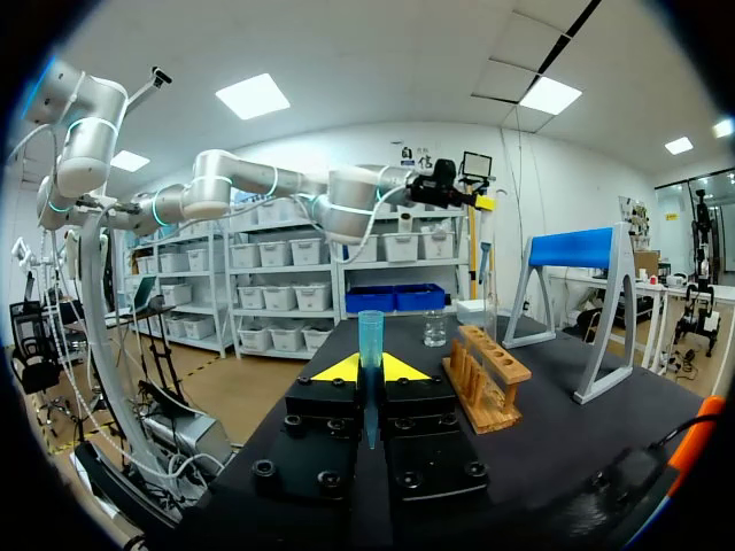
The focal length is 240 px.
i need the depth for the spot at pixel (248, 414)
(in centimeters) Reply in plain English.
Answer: The camera is separated from the spot at pixel (248, 414) by 126.2 cm.
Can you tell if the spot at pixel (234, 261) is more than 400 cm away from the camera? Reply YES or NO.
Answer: NO
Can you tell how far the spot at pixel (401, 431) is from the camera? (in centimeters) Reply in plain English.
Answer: In this image, the depth of the spot at pixel (401, 431) is roughly 7.0 cm.
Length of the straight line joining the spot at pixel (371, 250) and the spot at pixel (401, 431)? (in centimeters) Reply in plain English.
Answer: The spot at pixel (371, 250) and the spot at pixel (401, 431) are 204.6 cm apart.
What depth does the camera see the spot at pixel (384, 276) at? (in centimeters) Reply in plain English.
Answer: The depth of the spot at pixel (384, 276) is 260.6 cm.
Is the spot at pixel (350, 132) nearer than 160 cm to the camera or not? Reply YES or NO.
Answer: NO
